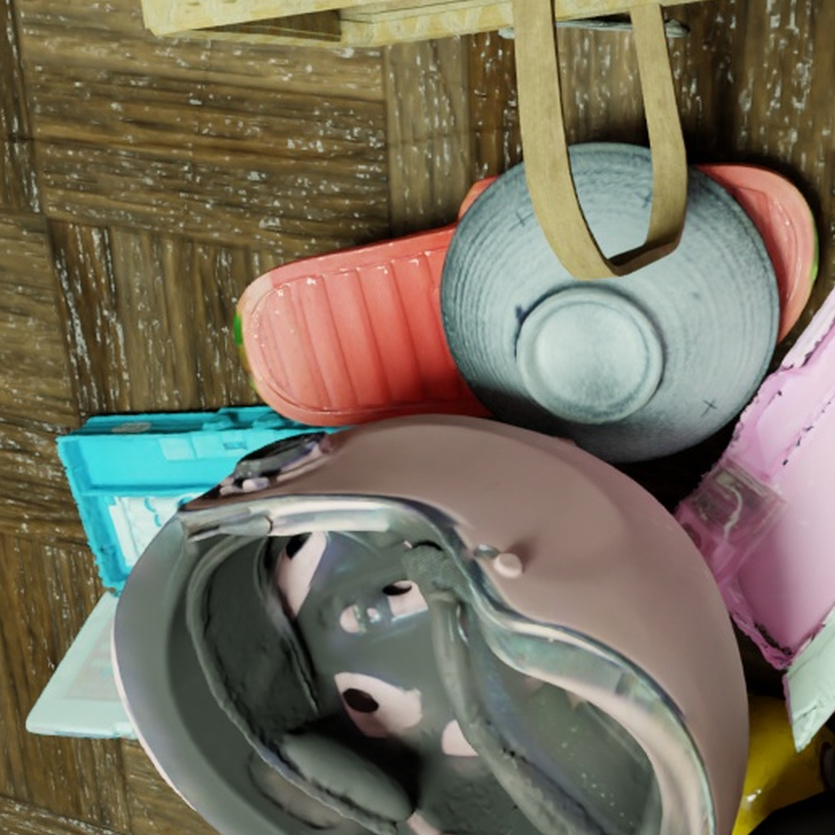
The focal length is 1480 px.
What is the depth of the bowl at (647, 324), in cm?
56.5
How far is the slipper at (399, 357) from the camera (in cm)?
62.6
